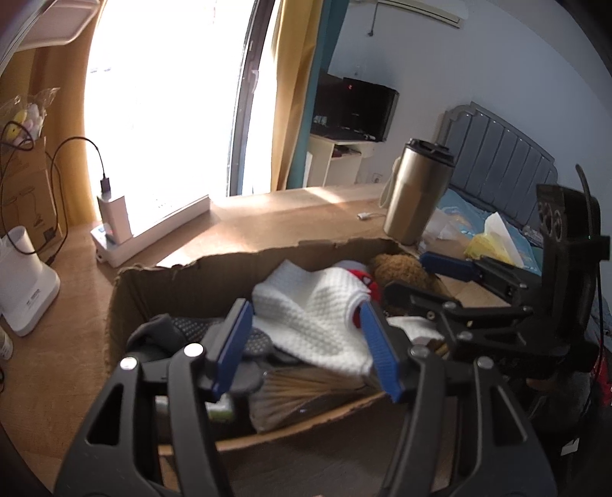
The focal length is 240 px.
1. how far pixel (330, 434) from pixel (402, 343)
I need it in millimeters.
about 118 mm
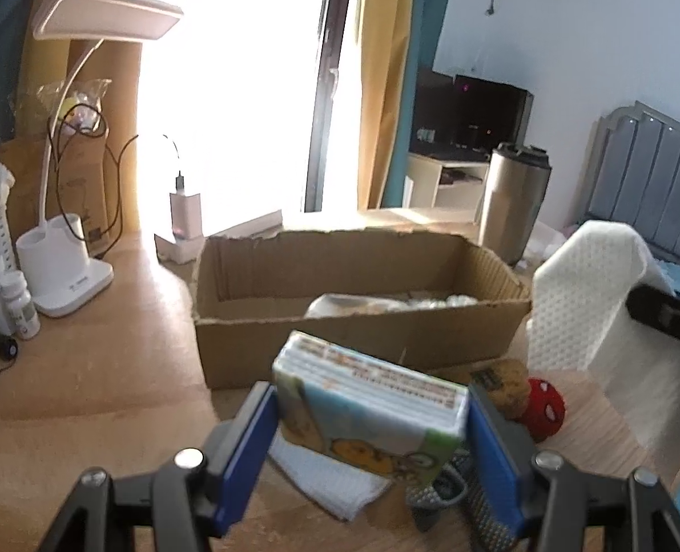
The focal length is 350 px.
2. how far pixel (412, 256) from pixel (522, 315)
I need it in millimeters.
about 133 mm
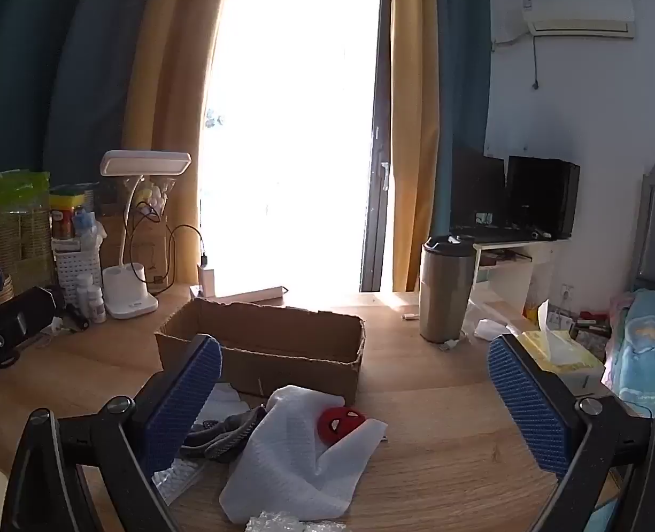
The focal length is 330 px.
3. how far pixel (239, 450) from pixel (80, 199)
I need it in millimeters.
about 543 mm
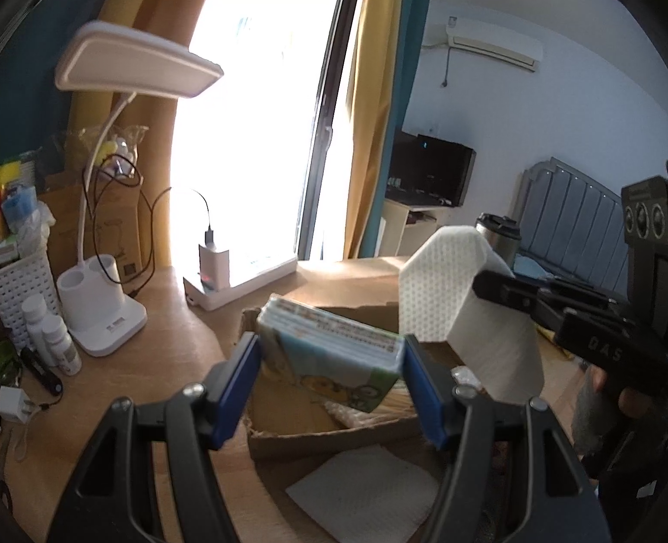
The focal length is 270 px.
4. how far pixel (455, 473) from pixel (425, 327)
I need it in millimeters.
about 140 mm
